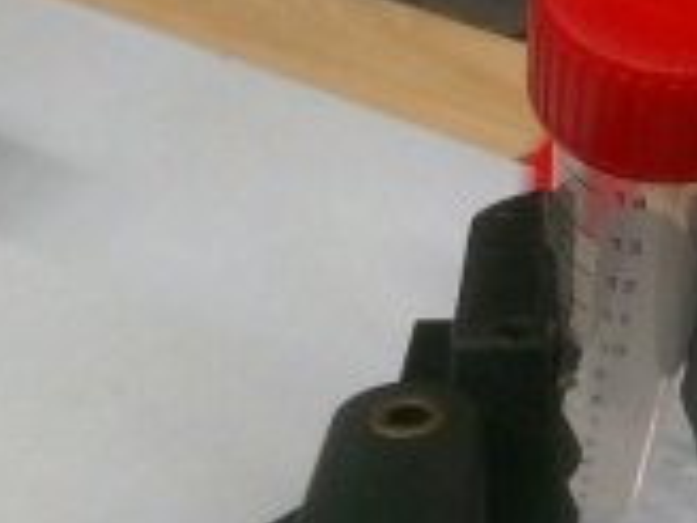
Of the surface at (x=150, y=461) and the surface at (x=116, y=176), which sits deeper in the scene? the surface at (x=116, y=176)
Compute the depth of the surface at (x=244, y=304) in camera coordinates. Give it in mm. approximately 317 mm
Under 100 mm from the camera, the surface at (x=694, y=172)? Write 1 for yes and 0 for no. 1
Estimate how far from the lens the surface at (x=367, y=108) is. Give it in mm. approximately 379 mm
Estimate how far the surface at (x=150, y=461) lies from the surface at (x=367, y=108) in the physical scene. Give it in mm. approximately 166 mm
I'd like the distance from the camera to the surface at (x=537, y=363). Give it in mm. approximately 73 mm
